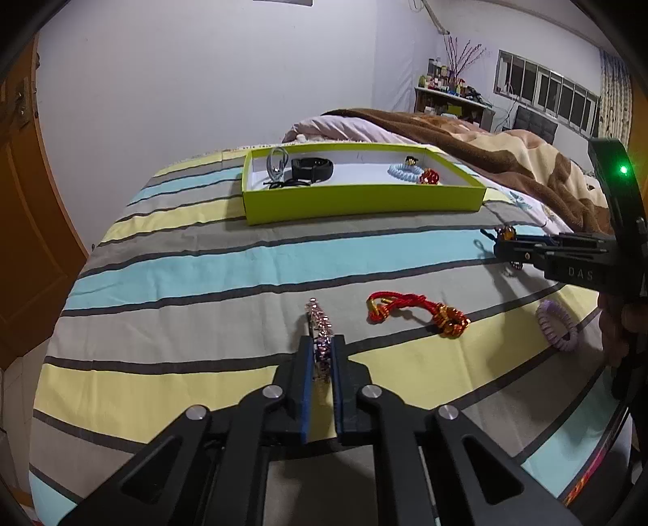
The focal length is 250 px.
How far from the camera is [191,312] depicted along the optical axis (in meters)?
0.151

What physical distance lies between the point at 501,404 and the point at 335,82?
176.8cm

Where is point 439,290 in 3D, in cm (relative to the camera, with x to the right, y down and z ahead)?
(8.8, 0.9, 16.9)

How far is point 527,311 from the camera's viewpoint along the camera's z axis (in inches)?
6.02

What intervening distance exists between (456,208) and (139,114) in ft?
4.033

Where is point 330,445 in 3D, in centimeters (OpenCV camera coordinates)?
(0.5, 7.9, 9.8)

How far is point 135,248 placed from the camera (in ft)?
0.648

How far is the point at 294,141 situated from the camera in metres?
0.682

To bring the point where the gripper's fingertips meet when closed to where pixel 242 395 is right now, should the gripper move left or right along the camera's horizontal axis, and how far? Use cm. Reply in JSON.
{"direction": "left", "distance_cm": 4.0}

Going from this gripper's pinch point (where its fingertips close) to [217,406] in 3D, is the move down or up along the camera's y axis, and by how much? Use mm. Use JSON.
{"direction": "down", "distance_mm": 32}

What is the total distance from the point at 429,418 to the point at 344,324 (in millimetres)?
86

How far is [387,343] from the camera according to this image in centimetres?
13.9

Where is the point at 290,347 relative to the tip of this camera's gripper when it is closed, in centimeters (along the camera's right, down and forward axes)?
(-1.7, 0.4, 0.6)

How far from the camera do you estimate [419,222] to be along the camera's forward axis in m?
0.231

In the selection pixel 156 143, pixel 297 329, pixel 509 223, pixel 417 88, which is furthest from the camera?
pixel 417 88

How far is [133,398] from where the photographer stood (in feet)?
0.335

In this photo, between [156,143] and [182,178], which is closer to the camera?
[182,178]

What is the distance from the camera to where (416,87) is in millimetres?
1717

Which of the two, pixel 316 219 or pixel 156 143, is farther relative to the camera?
pixel 156 143

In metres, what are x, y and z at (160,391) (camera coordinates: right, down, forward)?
(-0.091, 0.064, 0.110)

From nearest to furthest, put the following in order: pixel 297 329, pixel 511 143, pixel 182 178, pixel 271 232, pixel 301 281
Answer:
pixel 297 329 < pixel 301 281 < pixel 271 232 < pixel 182 178 < pixel 511 143

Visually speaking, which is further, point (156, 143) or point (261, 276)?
point (156, 143)

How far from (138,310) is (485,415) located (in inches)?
9.36

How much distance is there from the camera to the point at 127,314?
0.473ft

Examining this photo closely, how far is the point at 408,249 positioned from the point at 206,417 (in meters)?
0.188

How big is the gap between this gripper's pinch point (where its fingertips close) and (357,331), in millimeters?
27

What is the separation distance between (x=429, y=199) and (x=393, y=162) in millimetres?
150
